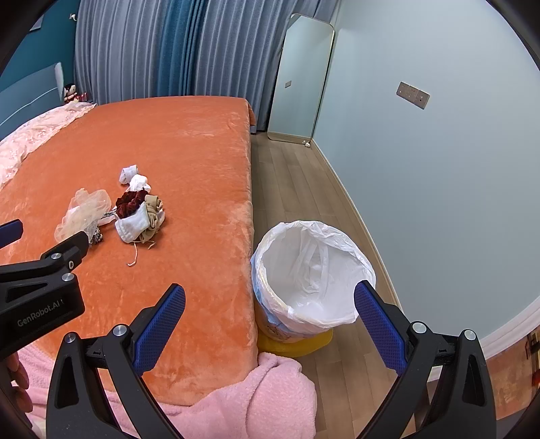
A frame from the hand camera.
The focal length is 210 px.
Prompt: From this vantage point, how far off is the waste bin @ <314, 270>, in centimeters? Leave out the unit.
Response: 55.6

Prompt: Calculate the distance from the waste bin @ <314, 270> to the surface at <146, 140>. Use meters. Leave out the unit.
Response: 0.820

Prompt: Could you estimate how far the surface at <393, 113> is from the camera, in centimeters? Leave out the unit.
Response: 93.6

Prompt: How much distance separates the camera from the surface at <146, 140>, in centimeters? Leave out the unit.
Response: 72.2

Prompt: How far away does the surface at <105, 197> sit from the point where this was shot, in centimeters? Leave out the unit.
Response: 41.6

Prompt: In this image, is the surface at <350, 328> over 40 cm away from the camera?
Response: Yes

